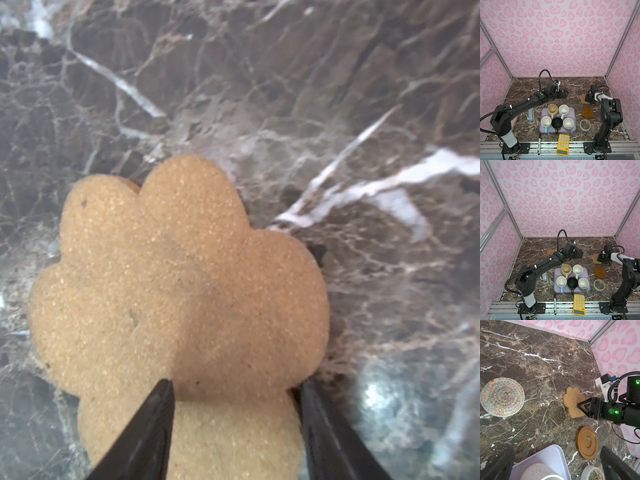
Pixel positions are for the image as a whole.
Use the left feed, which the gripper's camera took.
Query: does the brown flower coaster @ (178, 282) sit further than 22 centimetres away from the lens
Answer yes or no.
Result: no
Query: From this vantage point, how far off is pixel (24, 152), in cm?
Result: 11 centimetres
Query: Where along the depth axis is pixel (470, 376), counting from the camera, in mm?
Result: 88 millimetres
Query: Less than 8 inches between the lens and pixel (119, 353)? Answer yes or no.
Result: yes
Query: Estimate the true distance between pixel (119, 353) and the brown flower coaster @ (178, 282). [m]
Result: 0.04 metres
